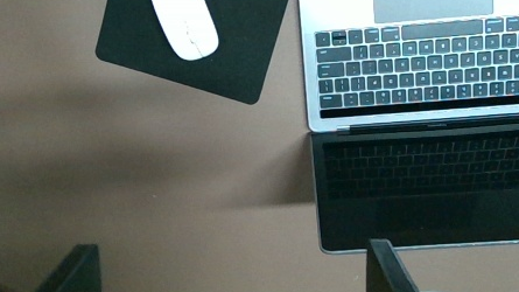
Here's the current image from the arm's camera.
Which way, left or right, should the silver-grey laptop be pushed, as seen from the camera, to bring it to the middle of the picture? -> left
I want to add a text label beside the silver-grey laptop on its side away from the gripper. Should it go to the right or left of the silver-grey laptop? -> right
